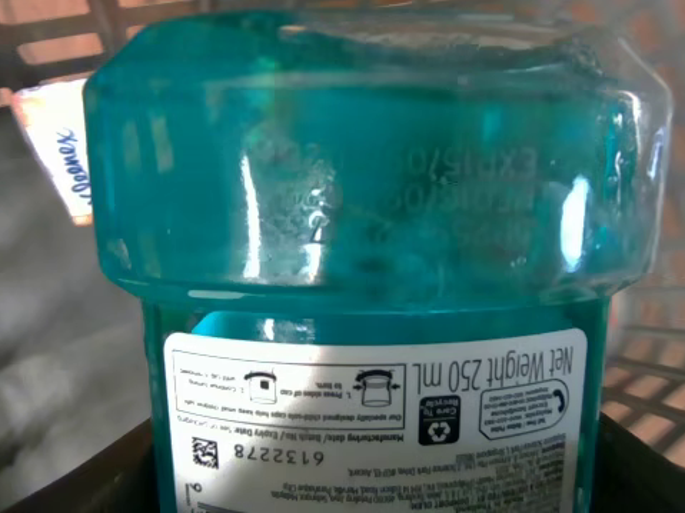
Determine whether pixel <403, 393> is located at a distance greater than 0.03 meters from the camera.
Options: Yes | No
Yes

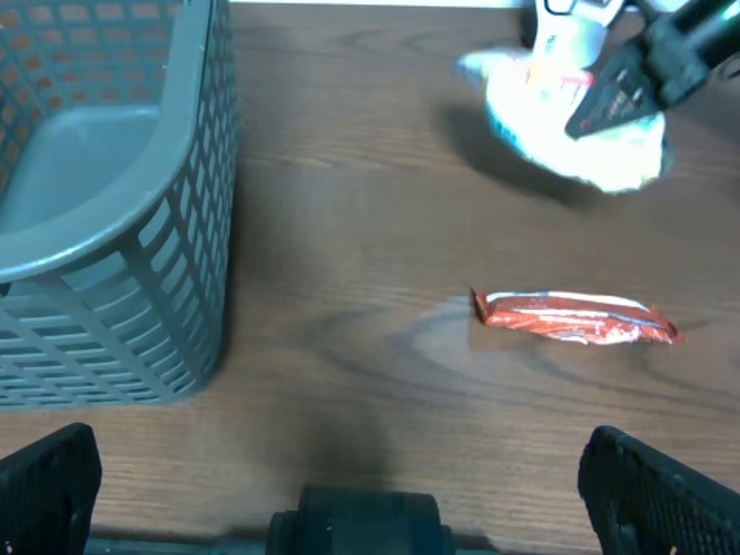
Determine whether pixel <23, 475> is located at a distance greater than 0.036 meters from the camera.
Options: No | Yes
Yes

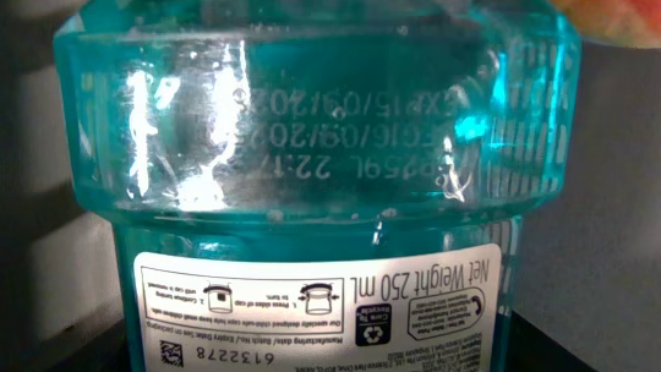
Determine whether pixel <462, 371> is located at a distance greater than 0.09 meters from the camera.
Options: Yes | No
No

